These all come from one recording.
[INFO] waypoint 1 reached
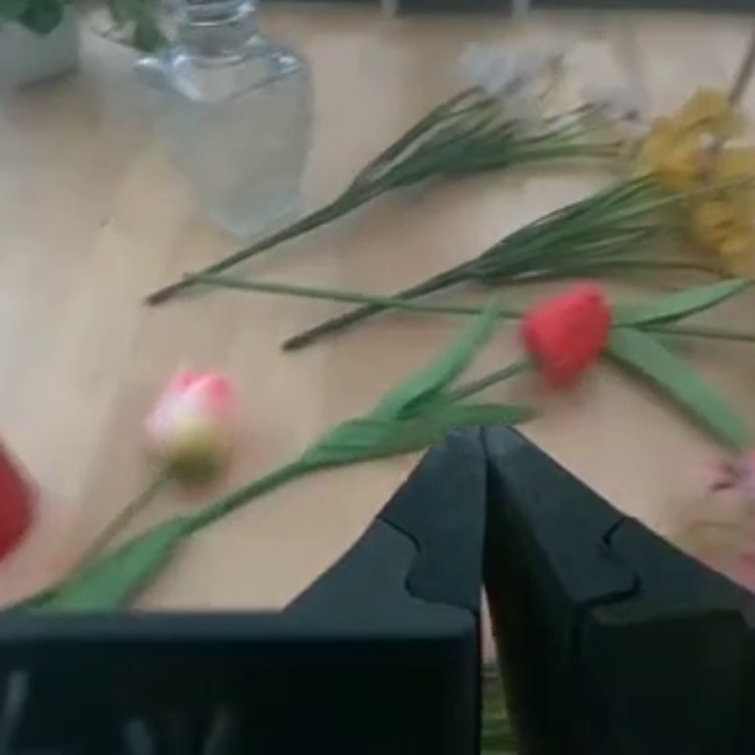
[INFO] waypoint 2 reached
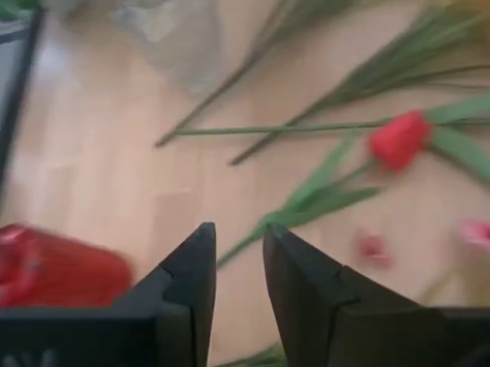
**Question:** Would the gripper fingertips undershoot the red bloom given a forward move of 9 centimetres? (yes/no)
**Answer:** Yes

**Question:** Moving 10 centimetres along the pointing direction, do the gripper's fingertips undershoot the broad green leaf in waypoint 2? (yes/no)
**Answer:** Yes

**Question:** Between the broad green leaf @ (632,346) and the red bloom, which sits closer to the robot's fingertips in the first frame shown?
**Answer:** The red bloom

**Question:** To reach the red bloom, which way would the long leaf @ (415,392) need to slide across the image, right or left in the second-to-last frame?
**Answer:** Right

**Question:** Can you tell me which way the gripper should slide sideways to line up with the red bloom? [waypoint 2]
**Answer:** Right

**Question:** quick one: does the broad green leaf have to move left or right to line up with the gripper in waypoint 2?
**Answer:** Left

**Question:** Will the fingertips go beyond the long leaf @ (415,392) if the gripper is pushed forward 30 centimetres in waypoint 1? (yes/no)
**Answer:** Yes

